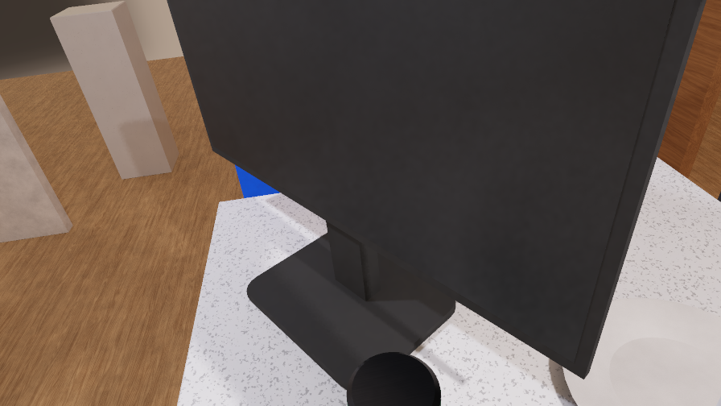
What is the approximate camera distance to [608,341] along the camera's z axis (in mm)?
470

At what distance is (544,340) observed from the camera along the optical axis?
0.33 m

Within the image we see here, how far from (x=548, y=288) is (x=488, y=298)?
0.06m

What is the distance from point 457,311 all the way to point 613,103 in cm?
35.1

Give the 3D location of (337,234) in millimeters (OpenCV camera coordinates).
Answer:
(-26, 36, 518)

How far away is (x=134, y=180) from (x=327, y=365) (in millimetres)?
2512

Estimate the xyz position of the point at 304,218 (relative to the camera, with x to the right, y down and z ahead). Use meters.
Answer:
(-0.085, 0.024, 0.704)

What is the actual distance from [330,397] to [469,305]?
6.93 inches

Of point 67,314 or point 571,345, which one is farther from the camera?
point 67,314

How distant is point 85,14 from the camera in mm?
2162

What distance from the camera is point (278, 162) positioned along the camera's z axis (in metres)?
0.52

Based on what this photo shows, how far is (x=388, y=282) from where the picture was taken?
1.848ft

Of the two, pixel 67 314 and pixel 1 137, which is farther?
pixel 1 137

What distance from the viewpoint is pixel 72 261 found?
207.3 centimetres

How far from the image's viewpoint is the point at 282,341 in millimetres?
516

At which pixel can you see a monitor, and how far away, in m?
[442, 157], 0.326 m

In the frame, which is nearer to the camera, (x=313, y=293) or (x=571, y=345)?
(x=571, y=345)

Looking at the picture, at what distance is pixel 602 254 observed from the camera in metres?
0.27
